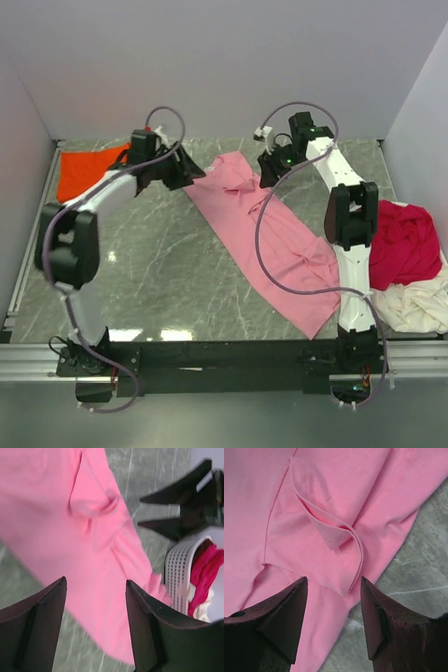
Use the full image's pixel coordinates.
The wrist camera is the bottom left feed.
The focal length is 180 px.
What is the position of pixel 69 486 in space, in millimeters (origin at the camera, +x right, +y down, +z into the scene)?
(-63, -110, 268)

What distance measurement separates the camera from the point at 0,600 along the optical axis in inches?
8.98

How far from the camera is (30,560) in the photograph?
0.825 feet

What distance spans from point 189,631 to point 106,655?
43.3 cm

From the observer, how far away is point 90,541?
1.046ft

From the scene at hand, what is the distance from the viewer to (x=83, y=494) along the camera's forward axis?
0.934 feet

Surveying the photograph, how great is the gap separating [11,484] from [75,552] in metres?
0.134

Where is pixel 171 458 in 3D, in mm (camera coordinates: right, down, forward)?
(173, -294, 535)

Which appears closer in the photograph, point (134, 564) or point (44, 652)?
point (44, 652)

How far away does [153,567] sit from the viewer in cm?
54.2

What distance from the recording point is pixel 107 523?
1.126 feet

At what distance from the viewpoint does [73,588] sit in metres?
0.311

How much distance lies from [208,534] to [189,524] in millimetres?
491

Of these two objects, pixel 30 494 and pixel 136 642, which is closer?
pixel 136 642

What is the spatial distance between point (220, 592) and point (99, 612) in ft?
1.818

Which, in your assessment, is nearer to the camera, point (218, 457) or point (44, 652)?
point (44, 652)

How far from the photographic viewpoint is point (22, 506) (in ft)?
0.763
